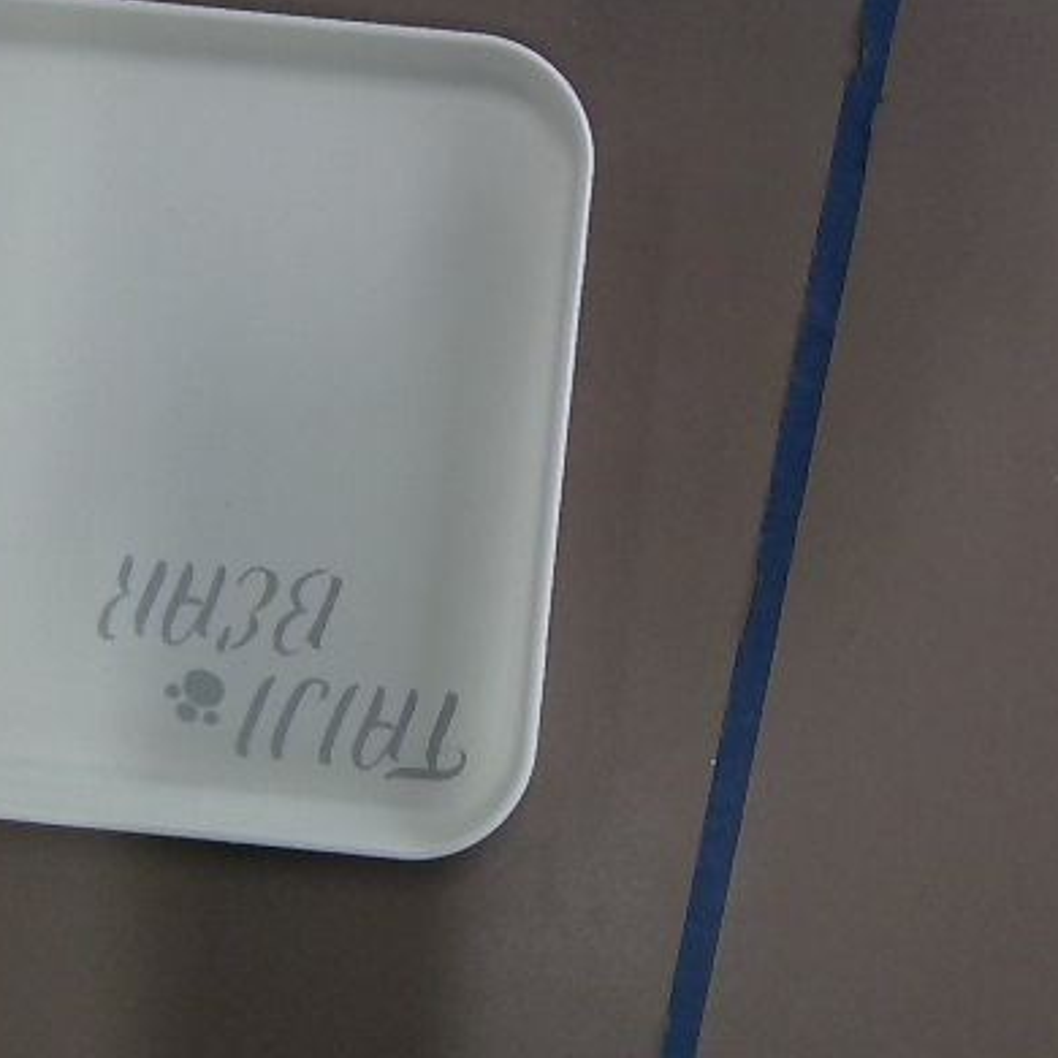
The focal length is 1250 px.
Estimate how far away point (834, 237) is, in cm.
34.8
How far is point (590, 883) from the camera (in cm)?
35.1
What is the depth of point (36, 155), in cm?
34.5
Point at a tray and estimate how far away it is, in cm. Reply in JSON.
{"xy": [161, 313], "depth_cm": 34.6}
